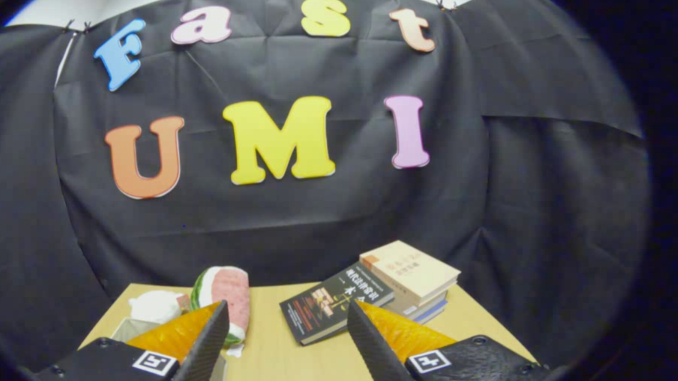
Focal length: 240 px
Please compute the straight-line distance between the dark book at (330, 300) and the shoe at (229, 292).
1) 37.7 cm 2) 17.1 cm 3) 25.4 cm 4) 11.5 cm
3
What depth does the camera see the dark book at (330, 300) at?
1) 54.7 cm 2) 28.2 cm 3) 106.3 cm
1
Measure the straight-line distance from the spot at (361, 94) to the spot at (415, 108).
1) 60.6 cm 2) 36.7 cm 3) 13.5 cm 4) 22.2 cm
4
What's the range from the camera to the shoe at (229, 292)?
1) 101.1 cm 2) 34.8 cm 3) 49.7 cm 4) 70.9 cm
3
Determine whether the spot at (346, 370) or the spot at (361, 94) is closer to the camera.
1) the spot at (346, 370) 2) the spot at (361, 94)
1
So how far away from us is the spot at (307, 227) in this picture?
1) 43.8 cm 2) 82.4 cm
2
Let me know the depth of the spot at (258, 296).
1) 31.1 cm 2) 14.6 cm 3) 66.2 cm
3
From the camera's point of view, is the spot at (172, 331) or the spot at (415, 108) farther away?
1) the spot at (415, 108) 2) the spot at (172, 331)
1
